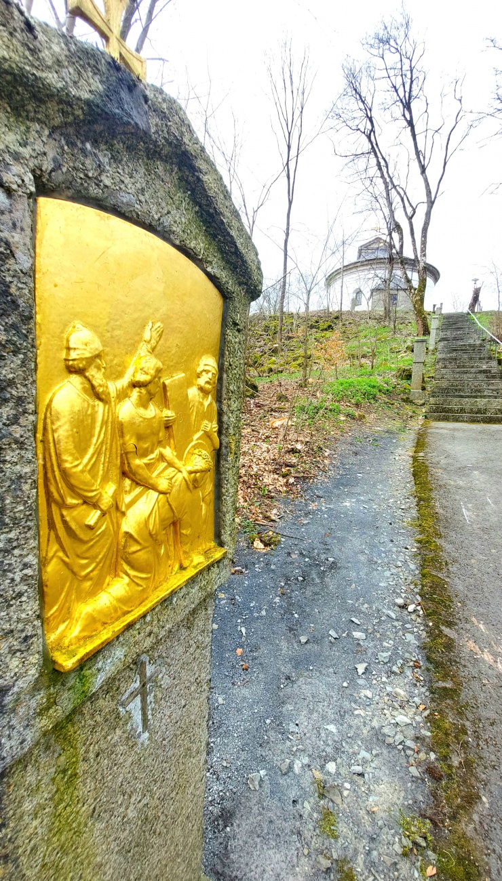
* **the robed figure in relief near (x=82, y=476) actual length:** 43 cm
